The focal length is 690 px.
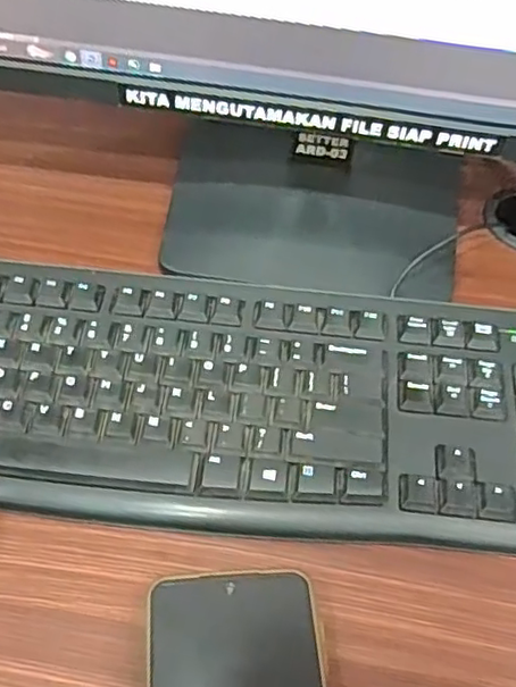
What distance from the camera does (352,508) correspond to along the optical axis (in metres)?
0.333

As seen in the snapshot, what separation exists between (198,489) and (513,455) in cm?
16.2

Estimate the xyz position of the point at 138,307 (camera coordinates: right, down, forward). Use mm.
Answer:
(-69, -19, 397)

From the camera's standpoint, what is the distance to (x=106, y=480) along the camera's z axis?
332 mm

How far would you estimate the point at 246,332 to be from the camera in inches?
15.29

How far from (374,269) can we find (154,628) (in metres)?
0.258

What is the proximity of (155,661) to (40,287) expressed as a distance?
22.1 centimetres

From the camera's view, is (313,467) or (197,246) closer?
(313,467)

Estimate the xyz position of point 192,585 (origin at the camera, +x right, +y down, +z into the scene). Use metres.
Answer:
(-0.030, 0.112, 0.306)

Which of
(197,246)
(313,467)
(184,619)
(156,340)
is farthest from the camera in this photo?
(197,246)

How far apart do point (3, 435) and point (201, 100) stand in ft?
0.726

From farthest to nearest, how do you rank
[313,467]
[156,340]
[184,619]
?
1. [156,340]
2. [313,467]
3. [184,619]

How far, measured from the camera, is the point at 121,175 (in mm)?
513

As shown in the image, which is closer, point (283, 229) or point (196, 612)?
point (196, 612)

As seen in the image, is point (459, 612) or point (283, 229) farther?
point (283, 229)

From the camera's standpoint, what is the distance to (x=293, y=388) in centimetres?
36.8

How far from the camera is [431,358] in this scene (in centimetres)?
38.3

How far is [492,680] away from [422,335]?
0.600 ft

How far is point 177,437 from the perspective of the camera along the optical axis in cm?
34.8

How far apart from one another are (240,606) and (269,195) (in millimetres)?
274

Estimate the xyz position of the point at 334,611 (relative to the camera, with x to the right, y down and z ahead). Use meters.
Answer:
(0.036, 0.128, 0.314)

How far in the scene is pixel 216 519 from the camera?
332 mm

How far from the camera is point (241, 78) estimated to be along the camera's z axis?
406mm
